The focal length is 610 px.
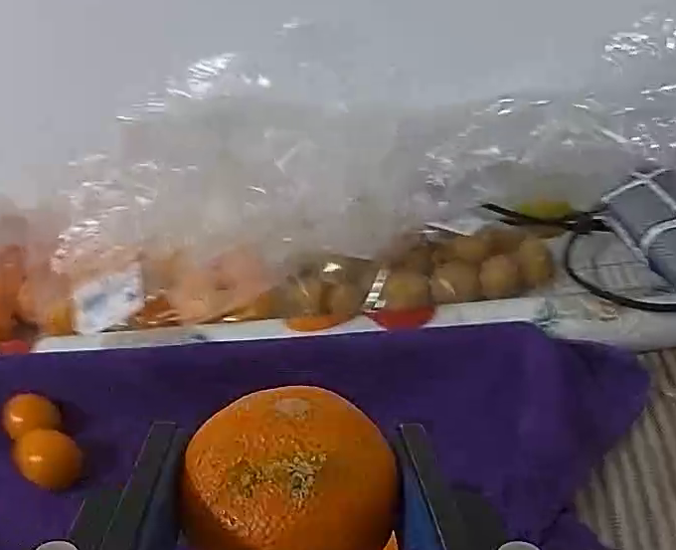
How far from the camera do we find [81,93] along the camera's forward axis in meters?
0.401

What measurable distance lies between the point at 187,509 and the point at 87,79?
1.240 ft

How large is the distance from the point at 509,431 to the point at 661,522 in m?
0.078

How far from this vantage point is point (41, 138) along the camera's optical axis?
0.424 metres

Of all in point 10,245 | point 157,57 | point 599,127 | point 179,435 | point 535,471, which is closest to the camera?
point 179,435

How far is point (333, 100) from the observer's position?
33.4 centimetres

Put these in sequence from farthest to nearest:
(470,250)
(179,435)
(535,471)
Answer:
(470,250)
(535,471)
(179,435)

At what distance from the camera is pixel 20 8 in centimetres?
36.4

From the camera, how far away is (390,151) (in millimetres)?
321

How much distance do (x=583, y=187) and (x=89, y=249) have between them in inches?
12.17

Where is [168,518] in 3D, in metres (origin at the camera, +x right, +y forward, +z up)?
(-0.027, 0.091, -0.039)

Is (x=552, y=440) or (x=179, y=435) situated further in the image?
(x=552, y=440)

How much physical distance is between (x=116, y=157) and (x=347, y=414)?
335 millimetres

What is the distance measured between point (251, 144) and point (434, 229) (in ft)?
0.398

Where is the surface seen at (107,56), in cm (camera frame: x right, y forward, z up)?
(-15.7, 38.4, 15.2)

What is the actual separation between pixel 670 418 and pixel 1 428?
1.191 ft

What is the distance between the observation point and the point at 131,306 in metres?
0.373

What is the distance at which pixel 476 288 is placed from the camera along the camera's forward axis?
338 mm

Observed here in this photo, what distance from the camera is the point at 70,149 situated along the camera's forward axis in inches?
16.80

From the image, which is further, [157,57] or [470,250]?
[157,57]

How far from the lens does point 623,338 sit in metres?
0.273

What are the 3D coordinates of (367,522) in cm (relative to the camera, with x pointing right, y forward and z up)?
(0.5, 9.6, -4.1)

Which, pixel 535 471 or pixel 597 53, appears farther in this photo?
pixel 597 53
